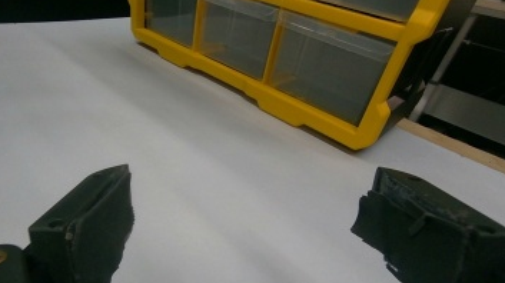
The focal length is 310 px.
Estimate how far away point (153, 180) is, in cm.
24.0
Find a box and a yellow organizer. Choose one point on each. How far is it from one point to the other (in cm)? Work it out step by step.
Box: at (331, 60), depth ≈ 29.9 cm
Yellow organizer: at (311, 55), depth ≈ 31.1 cm
Difference across the image ≈ 1.9 cm
Depth difference = 31.1 - 29.9 = 1.2 cm
Distance = √(difference across the image² + depth difference²) = √(1.9² + 1.2²) = 2.2 cm
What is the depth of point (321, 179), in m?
0.27
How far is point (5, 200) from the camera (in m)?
0.20
